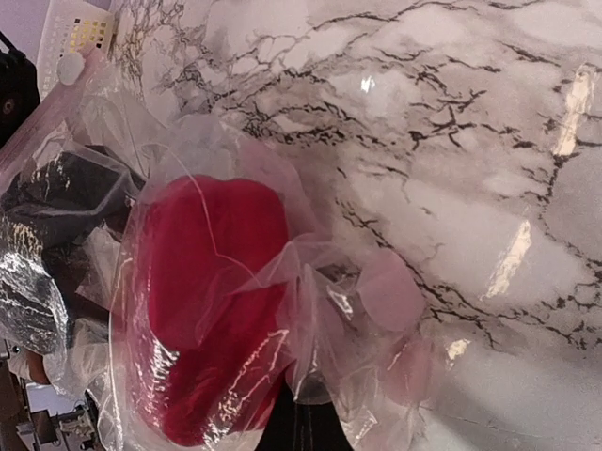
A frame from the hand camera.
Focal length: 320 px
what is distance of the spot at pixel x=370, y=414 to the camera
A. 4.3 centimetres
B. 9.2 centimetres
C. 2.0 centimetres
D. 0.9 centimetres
B

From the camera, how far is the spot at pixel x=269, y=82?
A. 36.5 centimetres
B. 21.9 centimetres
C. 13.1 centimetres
C

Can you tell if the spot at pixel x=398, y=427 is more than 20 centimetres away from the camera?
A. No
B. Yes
A

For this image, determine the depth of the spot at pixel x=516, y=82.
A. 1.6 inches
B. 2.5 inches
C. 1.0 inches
B

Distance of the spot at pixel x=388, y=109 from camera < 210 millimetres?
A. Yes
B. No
A

